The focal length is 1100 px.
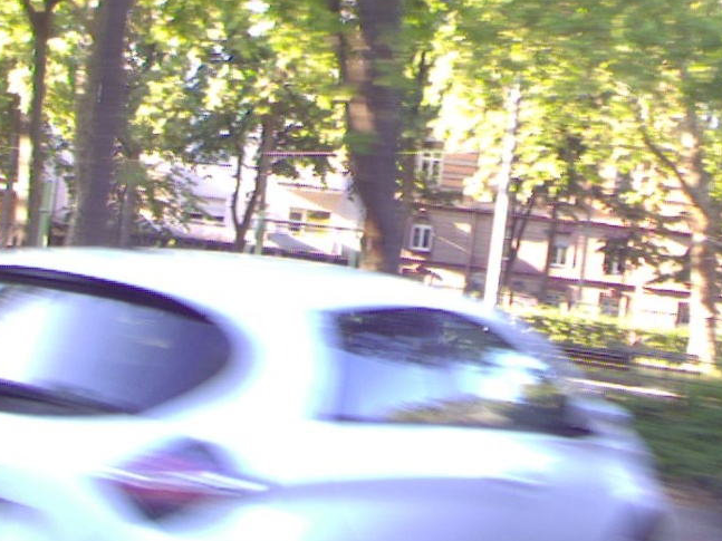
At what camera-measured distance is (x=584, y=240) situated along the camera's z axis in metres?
56.3

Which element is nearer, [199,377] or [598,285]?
[199,377]

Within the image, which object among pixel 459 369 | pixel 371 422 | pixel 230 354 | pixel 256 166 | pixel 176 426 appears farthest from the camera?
pixel 256 166

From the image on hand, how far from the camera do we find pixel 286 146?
5166 cm

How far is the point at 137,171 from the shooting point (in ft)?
21.8

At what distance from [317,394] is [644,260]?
44016 millimetres

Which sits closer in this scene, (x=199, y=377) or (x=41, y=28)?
(x=199, y=377)

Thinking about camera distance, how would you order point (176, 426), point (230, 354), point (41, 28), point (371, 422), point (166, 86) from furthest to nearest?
1. point (166, 86)
2. point (41, 28)
3. point (371, 422)
4. point (230, 354)
5. point (176, 426)

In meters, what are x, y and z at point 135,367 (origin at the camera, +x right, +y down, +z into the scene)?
(-0.59, 0.24, 2.89)

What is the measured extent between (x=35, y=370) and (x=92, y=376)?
221 mm

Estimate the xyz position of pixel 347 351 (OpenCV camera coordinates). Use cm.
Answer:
(-4, 24, 336)

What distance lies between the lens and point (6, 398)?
2.83m

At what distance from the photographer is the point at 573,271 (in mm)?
56291

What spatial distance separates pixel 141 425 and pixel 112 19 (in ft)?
13.5

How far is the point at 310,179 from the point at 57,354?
2214 inches

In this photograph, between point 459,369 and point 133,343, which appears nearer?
point 133,343

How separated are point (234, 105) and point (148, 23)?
38345 millimetres

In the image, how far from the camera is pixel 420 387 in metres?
3.56

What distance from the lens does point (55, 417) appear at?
9.01 feet

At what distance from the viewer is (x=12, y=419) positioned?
2.89m

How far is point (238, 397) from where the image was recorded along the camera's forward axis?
114 inches

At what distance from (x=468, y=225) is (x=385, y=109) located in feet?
151

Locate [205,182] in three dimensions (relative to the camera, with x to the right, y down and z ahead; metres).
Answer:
(-8.56, -4.71, 61.99)
